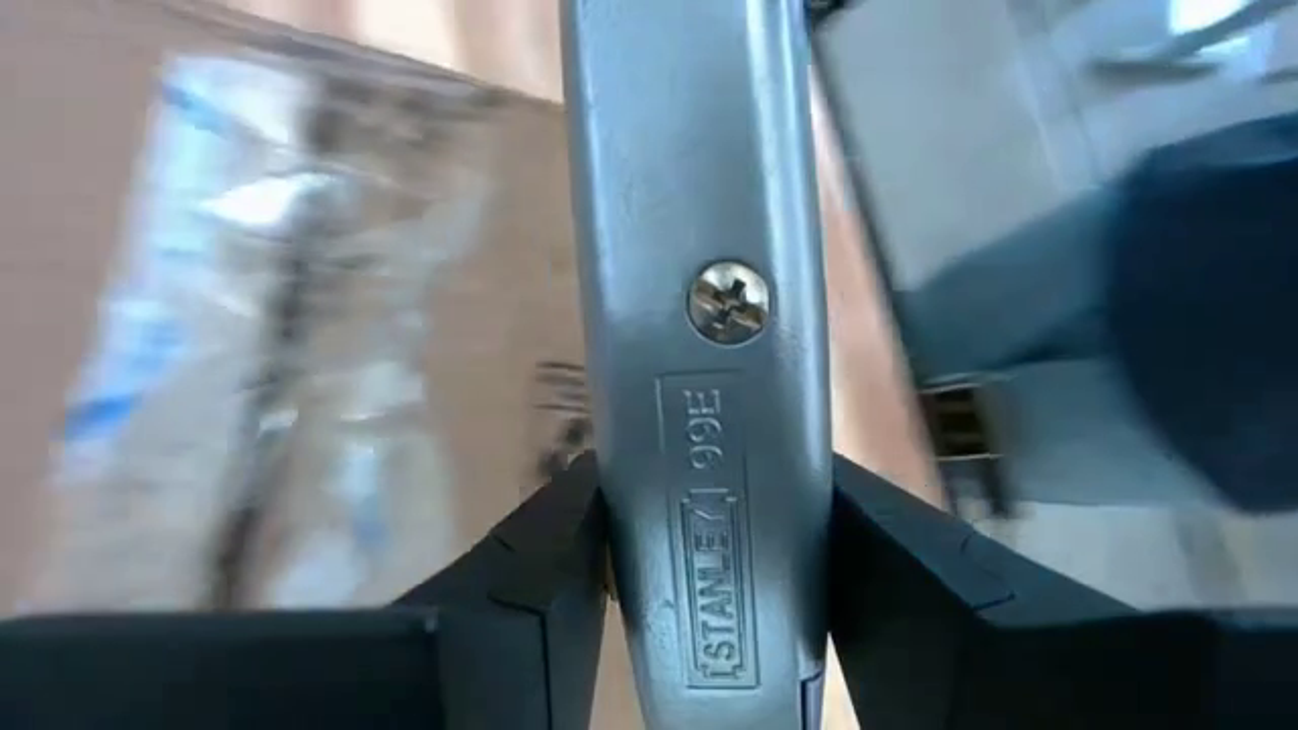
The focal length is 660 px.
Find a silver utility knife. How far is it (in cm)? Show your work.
Position in the image: (682, 67)
Endpoints: (591, 370), (826, 354)
Apparent size = sqrt((826 - 591)**2 + (370 - 354)**2) = 236 px
Physical size ~ 2.8 cm
Depth = focal length * physical size / apparent size = 660 * 2.8 / 236 = 7.8 cm
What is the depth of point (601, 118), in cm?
7.3
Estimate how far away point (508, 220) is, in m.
0.164
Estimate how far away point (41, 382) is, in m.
0.121
